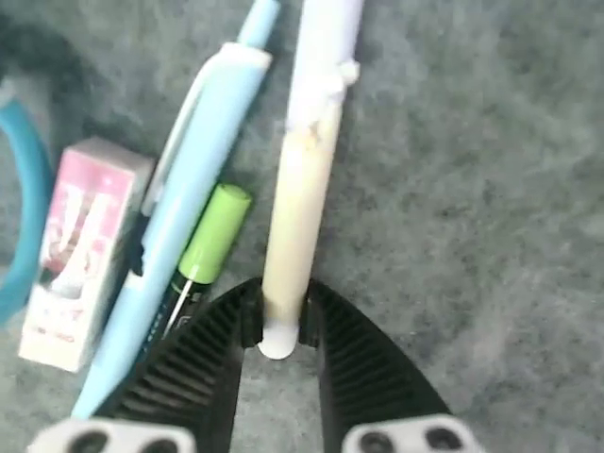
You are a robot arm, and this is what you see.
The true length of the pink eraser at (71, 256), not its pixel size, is 6.0 cm.
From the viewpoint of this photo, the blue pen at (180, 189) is 10.1 cm away.
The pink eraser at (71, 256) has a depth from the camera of 9.9 cm.
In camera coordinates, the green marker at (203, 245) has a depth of 10.3 cm.
